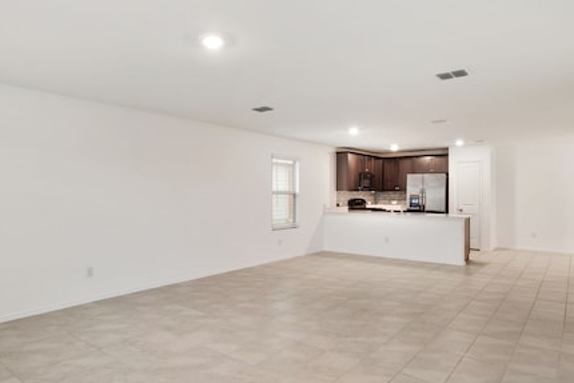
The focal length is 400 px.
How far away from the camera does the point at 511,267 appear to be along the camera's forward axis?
7124 mm

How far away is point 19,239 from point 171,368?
7.85ft

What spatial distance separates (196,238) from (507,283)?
4.62m

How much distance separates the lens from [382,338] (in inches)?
144

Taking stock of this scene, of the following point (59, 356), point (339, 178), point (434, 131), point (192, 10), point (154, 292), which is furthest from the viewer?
point (339, 178)

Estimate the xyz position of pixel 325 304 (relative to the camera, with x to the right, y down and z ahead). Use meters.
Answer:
(0.44, 1.33, 4.72)

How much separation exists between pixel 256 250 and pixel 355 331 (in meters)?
3.55

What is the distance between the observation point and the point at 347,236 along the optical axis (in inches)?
340

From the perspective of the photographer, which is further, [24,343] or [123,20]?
[24,343]

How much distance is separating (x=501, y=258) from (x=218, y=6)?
778 centimetres

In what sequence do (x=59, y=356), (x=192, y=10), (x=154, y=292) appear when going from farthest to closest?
(x=154, y=292) → (x=59, y=356) → (x=192, y=10)

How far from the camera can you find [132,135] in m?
5.15

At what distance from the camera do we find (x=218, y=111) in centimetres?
528

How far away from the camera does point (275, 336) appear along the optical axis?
3652 millimetres

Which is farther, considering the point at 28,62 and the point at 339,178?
the point at 339,178

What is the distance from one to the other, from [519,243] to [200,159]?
754cm

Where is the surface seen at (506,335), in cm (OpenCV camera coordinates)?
(203, 134, 378)

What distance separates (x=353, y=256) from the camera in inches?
321

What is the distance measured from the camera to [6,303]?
13.1 feet

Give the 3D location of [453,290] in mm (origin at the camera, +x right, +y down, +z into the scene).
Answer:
(2235, 1331, 5473)

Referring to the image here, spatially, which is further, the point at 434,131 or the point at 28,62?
the point at 434,131

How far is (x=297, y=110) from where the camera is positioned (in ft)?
17.1

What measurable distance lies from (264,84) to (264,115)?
154cm
